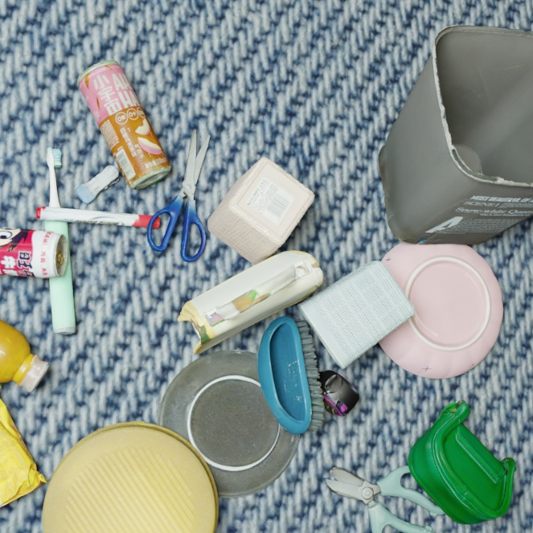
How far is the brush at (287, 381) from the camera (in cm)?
88.0
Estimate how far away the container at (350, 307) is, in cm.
89.4
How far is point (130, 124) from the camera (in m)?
0.86
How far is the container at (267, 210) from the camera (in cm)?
88.5
